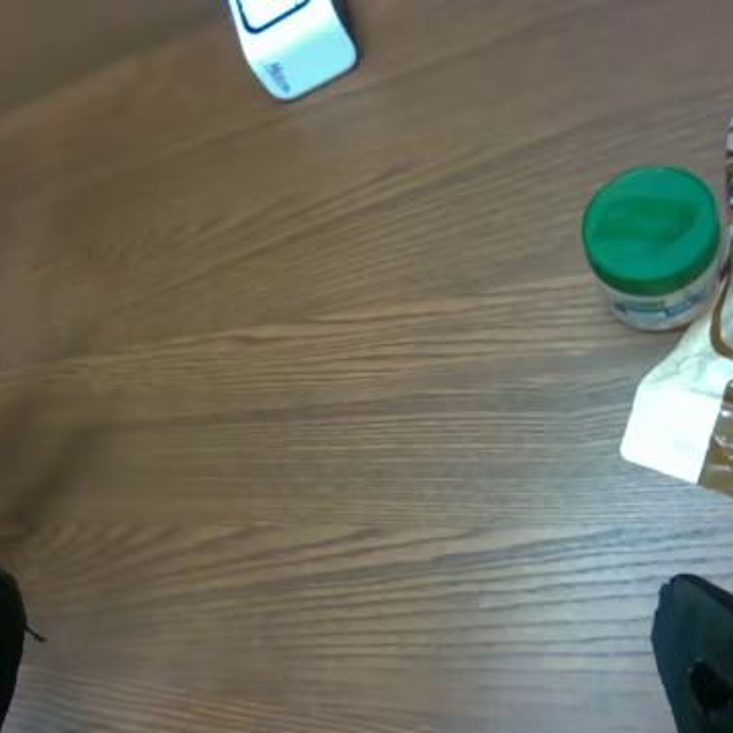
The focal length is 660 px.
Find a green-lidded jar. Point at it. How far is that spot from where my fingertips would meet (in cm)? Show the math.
Where the fingertips would meet: at (340, 606), depth ~ 9.5 cm
Green-lidded jar: at (654, 210), depth ~ 33.8 cm
Ahead = object depth - fingertip depth = 33.8 - 9.5 = 24.3 cm
Right of the fingertips ~ 16.1 cm
Down from the fingertips ~ -11.3 cm
Distance = sqrt(ahead**2 + right**2 + down**2) = sqrt(24.3**2 + 16.1**2 + (-11.3)**2) = 31.3 cm
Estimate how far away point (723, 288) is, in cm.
38.0
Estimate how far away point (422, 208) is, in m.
0.509
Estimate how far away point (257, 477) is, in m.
0.513
